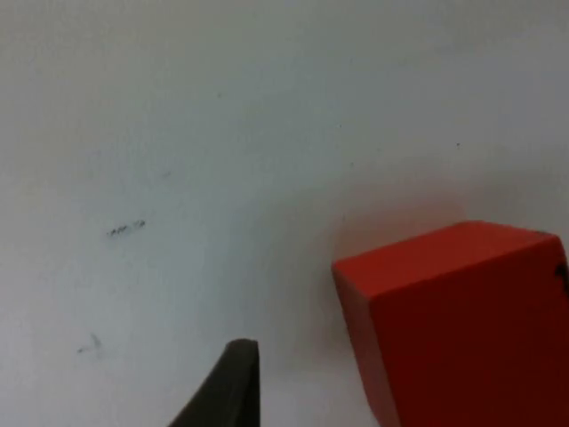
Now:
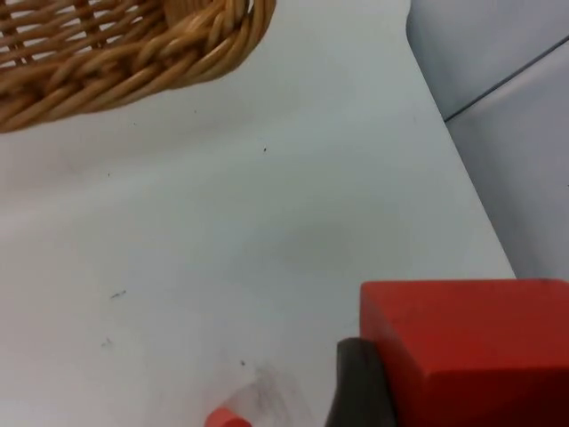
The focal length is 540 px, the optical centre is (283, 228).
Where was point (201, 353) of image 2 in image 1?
[298, 403]
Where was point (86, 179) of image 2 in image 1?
out of view
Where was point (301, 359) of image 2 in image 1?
out of view
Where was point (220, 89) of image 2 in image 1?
out of view
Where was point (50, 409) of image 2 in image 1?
out of view
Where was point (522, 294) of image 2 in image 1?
on the gripper
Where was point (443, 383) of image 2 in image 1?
on the gripper
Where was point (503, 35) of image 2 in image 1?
out of view
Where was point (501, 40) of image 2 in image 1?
out of view
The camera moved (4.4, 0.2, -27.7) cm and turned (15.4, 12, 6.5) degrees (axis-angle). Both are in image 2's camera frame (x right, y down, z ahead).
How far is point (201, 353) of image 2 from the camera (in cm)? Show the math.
Same point in image 1: (298, 403)
Lens distortion: small
With the camera's turn undone = (298, 403) rotated by (-15.4, -12, -6.5) degrees = (210, 591)
Shift in y = 591 − 353 = 238 px
Pixels from centre = 591 − 228 = 363 px
Depth = (focal length × move down − pixels from centre × move ahead) ÷ shift = (540 × 0.2 − 363 × (-27.7)) ÷ 238 = (108 − (-10055.1)) ÷ 238 = 10163.1 ÷ 238 = 42.7 cm
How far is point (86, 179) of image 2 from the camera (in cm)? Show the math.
Same point in image 1: out of view, so can't triangulate
Depth by eye ≈ 42.7 cm
